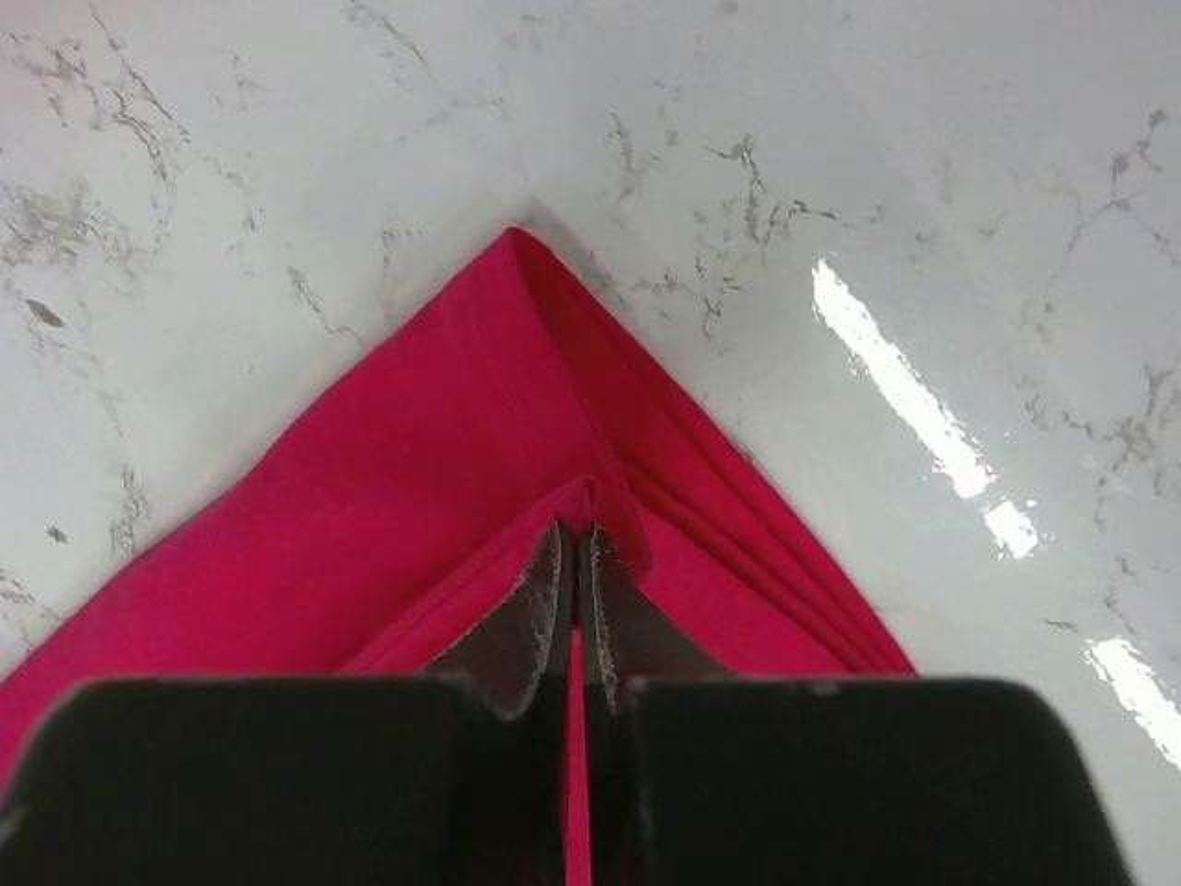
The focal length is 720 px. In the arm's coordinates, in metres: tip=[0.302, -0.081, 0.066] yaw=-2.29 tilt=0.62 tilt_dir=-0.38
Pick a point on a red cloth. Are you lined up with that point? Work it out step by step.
Red cloth: at (510, 414)
Going straight down, the gripper lands at: (614, 481)
Error right in the image ≈ -0.027 m
Error up in the image ≈ 0.016 m
Image right, in the arm's axes = (cos(yaw), sin(yaw)) = (cos(-2.29), sin(-2.29)) = (-0.659, -0.752)
Image up, in the arm's axes = (-sin(yaw), cos(yaw)) = (0.752, -0.659)
Move = error right * image right + error up * image up = -0.027 * (-0.659, -0.752) + 0.016 * (0.752, -0.659) = (0.030, 0.010) m
New position = tip + move = (0.302, -0.081) + (0.030, 0.010) = (0.332, -0.071) m
Distance to move = sqrt(0.030^2 + 0.010^2) = 0.032 m
Lined up (within 0.02 m)? 0.032 >= 0.02, so no
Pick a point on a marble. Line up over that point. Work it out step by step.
Marble: at (882, 222)
Going straight down, the gripper lands at: (614, 481)
Error right in the image ≈ 0.061 m
Error up in the image ≈ 0.064 m
Image right, in the arm's axes = (cos(yaw), sin(yaw)) = (cos(-2.29), sin(-2.29)) = (-0.659, -0.752)
Image up, in the arm's axes = (-sin(yaw), cos(yaw)) = (0.752, -0.659)
Move = error right * image right + error up * image up = 0.061 * (-0.659, -0.752) + 0.064 * (0.752, -0.659) = (0.008, -0.088) m
New position = tip + move = (0.302, -0.081) + (0.008, -0.088) = (0.310, -0.169) m
Distance to move = sqrt(0.008^2 + (-0.088)^2) = 0.088 m
Lined up before moving (within 0.02 m)? 0.088 >= 0.02, so no
